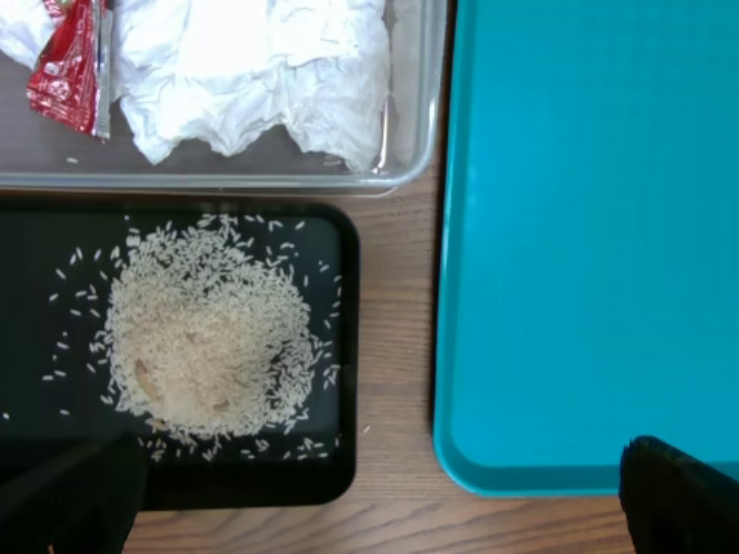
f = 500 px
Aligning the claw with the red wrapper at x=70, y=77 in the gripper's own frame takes 159 mm to the left and 53 mm up.
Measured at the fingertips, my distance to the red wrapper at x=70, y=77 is 260 mm.
